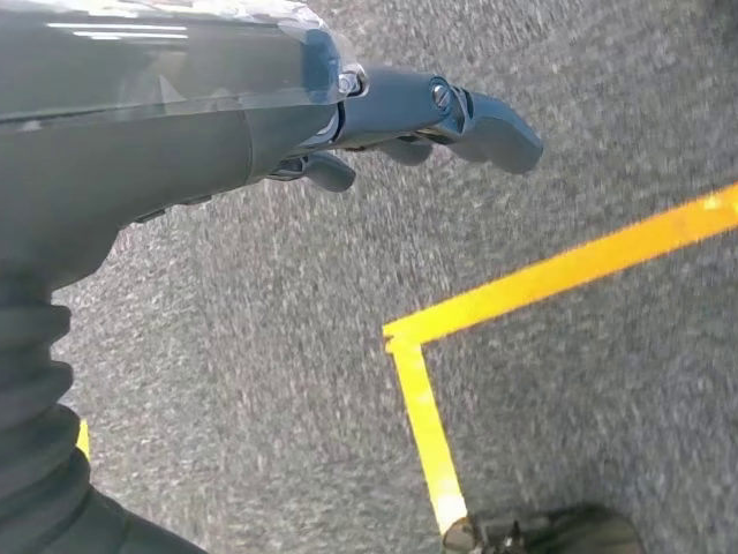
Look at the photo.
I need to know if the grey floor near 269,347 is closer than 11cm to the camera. No.
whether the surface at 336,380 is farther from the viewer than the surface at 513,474 Yes.
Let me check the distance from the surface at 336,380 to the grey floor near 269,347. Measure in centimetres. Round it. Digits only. 3
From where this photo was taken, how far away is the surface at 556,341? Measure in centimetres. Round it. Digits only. 15
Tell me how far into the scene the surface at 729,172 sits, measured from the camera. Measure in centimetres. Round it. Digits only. 13
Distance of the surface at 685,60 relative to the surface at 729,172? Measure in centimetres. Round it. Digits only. 3
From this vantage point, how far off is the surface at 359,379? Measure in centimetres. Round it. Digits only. 18
